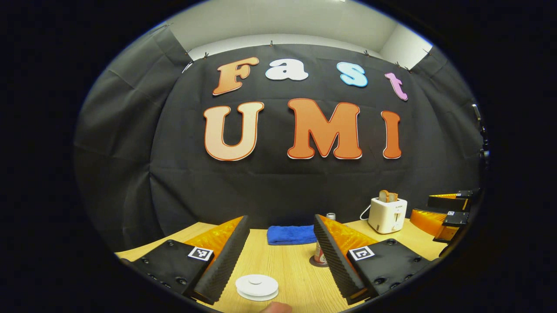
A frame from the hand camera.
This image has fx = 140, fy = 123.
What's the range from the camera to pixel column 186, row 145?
60.7 centimeters.
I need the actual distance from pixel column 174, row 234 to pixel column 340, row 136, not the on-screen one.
Looks like 92.2 centimeters.
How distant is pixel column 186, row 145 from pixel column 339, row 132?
It's about 75.7 centimeters.
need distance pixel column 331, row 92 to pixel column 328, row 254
75.5 centimeters or so.
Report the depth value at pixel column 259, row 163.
Looks like 61.8 centimeters.
